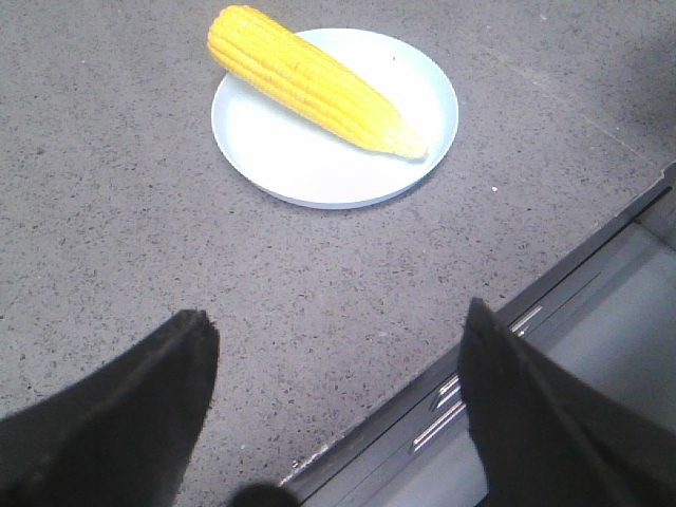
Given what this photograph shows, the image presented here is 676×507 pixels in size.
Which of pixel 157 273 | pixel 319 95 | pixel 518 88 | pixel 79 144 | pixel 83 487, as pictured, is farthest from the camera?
pixel 518 88

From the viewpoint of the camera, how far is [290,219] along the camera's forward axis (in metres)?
0.354

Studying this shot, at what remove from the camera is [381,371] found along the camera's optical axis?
0.969 feet

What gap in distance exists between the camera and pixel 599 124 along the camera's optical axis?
401mm

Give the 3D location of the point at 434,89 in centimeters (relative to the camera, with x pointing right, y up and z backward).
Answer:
(7.5, 11.1, -40.8)

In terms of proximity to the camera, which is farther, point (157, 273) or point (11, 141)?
point (11, 141)

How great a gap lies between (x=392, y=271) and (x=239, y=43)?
0.193 metres

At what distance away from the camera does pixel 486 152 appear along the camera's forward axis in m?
0.387

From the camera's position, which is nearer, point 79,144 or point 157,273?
point 157,273

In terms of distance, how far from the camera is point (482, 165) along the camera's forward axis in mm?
379

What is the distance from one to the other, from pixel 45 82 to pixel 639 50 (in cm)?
50.4

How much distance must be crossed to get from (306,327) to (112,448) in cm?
23.6

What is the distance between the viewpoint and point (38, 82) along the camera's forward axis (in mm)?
435

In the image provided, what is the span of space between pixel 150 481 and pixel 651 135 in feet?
1.385

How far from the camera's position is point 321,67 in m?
0.359

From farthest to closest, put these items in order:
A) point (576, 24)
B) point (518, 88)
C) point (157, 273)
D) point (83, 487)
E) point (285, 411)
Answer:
point (576, 24) > point (518, 88) > point (157, 273) > point (285, 411) > point (83, 487)

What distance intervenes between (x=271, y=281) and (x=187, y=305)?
0.174 feet

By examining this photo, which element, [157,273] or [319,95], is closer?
[157,273]

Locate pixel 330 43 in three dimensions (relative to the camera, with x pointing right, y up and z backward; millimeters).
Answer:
(-7, 157, -438)

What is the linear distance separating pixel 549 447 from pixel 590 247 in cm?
31.8

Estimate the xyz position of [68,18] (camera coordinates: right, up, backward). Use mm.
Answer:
(-252, 197, -485)

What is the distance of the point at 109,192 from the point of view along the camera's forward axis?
0.369m

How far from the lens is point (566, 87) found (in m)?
0.425
